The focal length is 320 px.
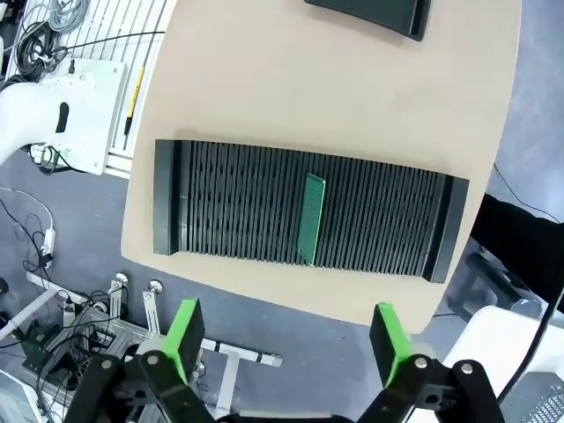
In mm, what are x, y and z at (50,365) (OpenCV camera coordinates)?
(-988, 622, 976)

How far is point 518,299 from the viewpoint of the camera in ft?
3.542

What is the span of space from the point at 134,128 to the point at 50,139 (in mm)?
187

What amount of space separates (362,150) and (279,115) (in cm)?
13.9

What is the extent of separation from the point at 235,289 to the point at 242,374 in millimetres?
1386

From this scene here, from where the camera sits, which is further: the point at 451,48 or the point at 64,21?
the point at 64,21

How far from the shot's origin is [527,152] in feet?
4.231

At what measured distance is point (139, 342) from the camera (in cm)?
141.6

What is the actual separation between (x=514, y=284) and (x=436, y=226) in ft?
3.712

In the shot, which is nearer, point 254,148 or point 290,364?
point 254,148

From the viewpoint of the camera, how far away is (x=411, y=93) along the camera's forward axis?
447mm

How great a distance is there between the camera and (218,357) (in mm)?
1645

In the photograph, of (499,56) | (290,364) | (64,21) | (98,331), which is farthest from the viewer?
(290,364)

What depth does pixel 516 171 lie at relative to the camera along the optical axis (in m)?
1.318

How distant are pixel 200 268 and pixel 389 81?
1.440 ft

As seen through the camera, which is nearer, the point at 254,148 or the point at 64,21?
the point at 254,148

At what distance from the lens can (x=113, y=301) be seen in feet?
4.803

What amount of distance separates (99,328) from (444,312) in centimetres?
186.3

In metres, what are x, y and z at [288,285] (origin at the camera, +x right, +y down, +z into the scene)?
(0.011, 0.115, 0.534)

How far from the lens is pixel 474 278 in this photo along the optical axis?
145.4 cm

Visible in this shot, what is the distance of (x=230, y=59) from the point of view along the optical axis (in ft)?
1.433

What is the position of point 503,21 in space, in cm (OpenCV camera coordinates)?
(41.4, -37.0, 39.7)

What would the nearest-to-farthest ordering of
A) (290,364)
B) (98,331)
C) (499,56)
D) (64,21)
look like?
(499,56)
(64,21)
(98,331)
(290,364)
